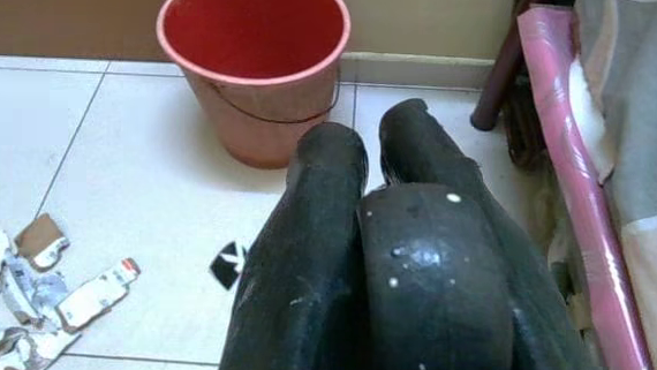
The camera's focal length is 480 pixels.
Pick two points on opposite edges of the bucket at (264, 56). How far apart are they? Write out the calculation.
Real size ~ 26.6 cm
Opposite edges: (197, 98), (344, 7)
Size in the image = sqrt((344 - 197)**2 + (98 - 7)**2) = 173 px
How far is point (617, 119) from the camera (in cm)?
48.0
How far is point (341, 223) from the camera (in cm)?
6.4
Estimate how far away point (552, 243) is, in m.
0.71
